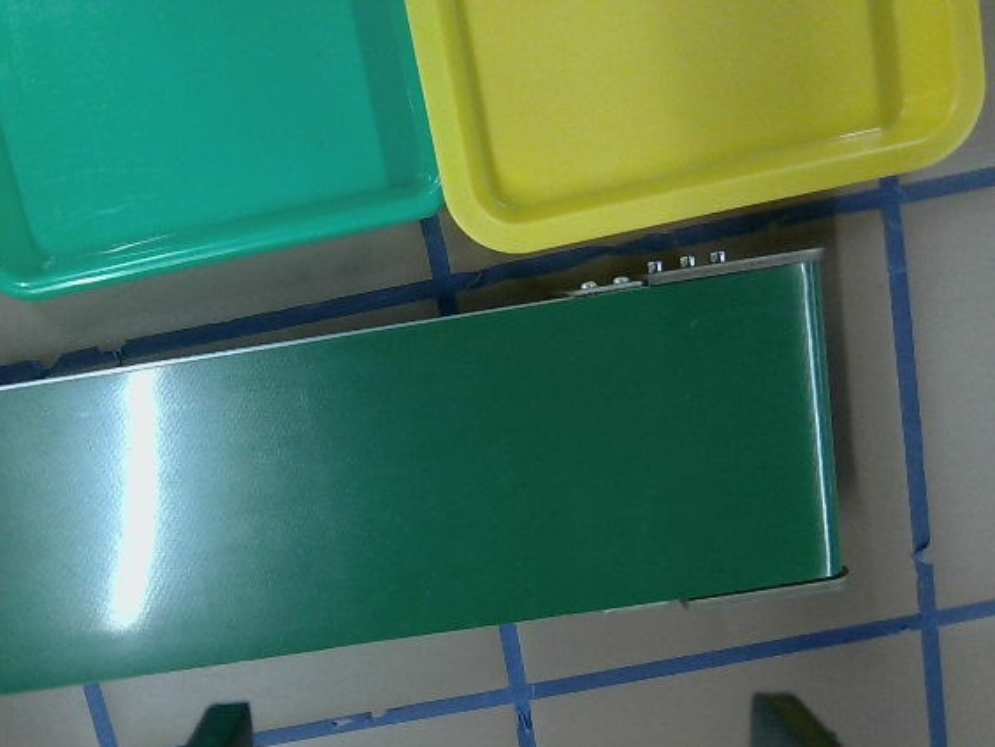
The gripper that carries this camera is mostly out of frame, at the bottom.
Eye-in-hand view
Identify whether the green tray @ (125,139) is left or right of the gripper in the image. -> Left.
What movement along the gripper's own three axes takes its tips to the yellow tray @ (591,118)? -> 67 millimetres right, then 183 millimetres up, then 282 millimetres forward.
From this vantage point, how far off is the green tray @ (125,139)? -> 423 millimetres.
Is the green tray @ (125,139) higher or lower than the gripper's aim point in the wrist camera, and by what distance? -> 174 millimetres up.
